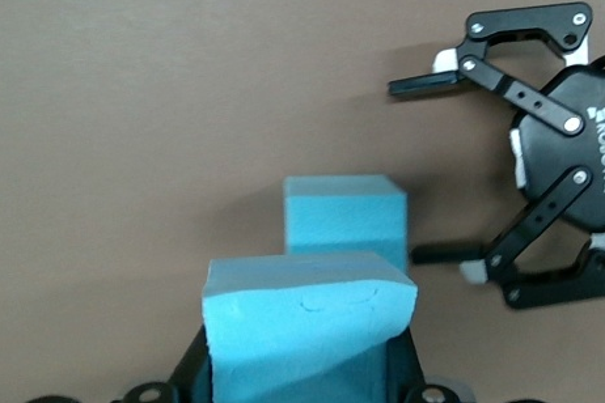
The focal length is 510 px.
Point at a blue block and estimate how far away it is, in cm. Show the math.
Pixel: (337, 213)
Endpoints: (284, 223), (406, 223)
Span in the image = 406 - 284 = 122 px
Real span: about 5.4 cm
Distance from the camera = focal length * real span / span in the image = 510 * 5.4 / 122 = 22.6 cm
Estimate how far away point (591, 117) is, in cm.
23.5
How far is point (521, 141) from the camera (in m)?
0.246
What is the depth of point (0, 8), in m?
0.265
